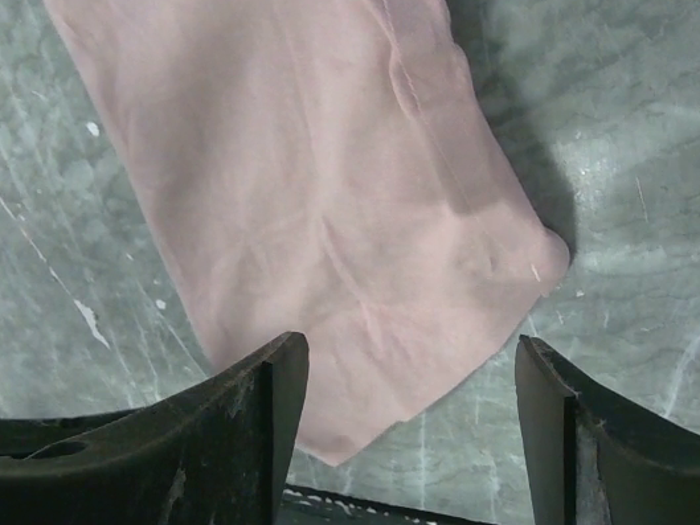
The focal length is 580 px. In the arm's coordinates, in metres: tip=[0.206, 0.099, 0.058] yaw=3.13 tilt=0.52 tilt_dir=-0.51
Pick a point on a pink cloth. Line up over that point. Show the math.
Pink cloth: at (343, 222)
Going straight down, the gripper lands at: (480, 258)
Error right in the image ≈ -0.052 m
Error up in the image ≈ -0.001 m
Image right, in the arm's axes = (cos(yaw), sin(yaw)) = (cos(3.13), sin(3.13)) = (-1.000, 0.012)
Image up, in the arm's axes = (-sin(yaw), cos(yaw)) = (-0.012, -1.000)
Move = error right * image right + error up * image up = -0.052 * (-1.000, 0.012) + (-0.001) * (-0.012, -1.000) = (0.052, 0.000) m
Target = tip + move = (0.206, 0.099) + (0.052, 0.000) = (0.258, 0.099) m
Distance to move = sqrt(0.052^2 + 0.000^2) = 0.052 m
Lined up already (within 0.02 m)? 0.052 >= 0.02, so no
